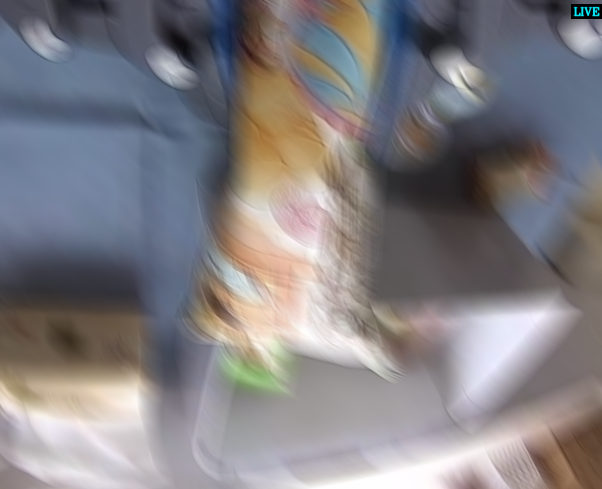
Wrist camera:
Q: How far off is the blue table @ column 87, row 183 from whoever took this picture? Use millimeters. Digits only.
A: 261
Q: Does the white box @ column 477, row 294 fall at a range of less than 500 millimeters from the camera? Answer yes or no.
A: Yes.
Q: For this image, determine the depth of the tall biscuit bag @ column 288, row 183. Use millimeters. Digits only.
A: 95
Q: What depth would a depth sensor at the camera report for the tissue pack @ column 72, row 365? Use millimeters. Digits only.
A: 280
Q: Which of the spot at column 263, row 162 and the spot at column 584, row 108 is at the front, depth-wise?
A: spot at column 263, row 162
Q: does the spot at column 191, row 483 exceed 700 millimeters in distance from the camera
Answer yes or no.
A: No.
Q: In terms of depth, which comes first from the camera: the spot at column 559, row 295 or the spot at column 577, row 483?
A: spot at column 559, row 295
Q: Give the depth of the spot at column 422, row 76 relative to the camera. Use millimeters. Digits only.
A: 83
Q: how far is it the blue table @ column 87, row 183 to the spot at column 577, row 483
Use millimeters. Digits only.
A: 950
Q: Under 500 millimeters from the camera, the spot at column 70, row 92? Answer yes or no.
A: Yes.
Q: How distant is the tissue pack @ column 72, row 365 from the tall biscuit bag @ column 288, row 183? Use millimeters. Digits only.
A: 271
